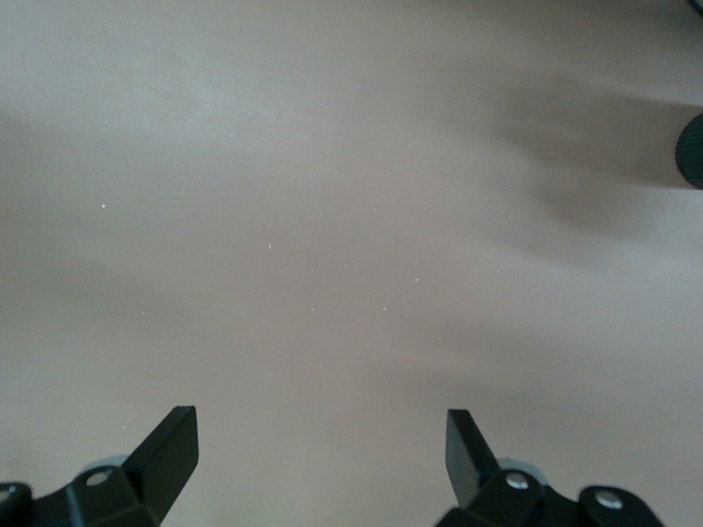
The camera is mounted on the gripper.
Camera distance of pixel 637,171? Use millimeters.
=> ~510 mm
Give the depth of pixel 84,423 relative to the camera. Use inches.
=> ~23.4 in
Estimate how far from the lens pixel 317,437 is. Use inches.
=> ~23.0 in
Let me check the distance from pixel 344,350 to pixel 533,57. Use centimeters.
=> ~42.7 cm
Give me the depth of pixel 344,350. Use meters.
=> ~0.562 m
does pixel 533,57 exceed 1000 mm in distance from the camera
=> no
